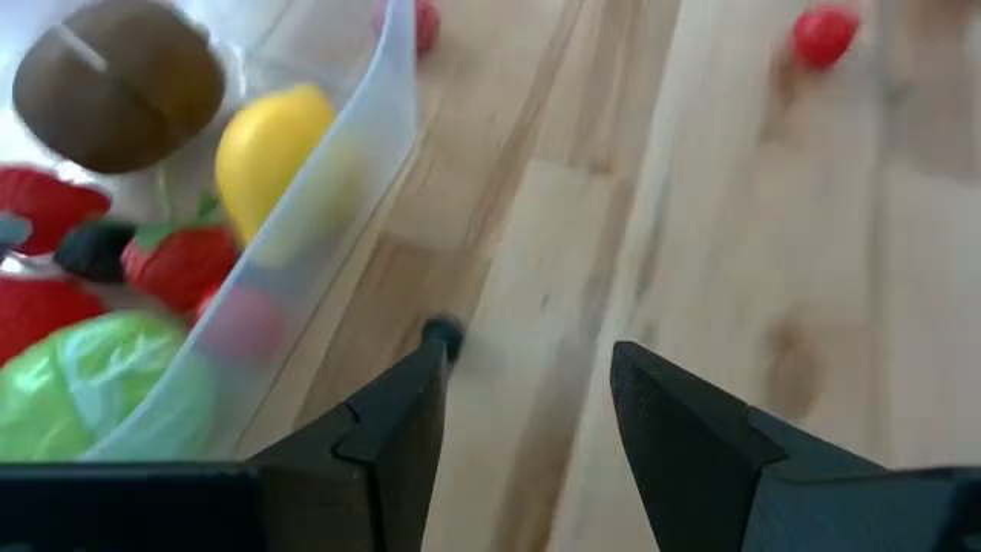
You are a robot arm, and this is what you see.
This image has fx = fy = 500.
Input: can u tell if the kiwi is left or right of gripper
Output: left
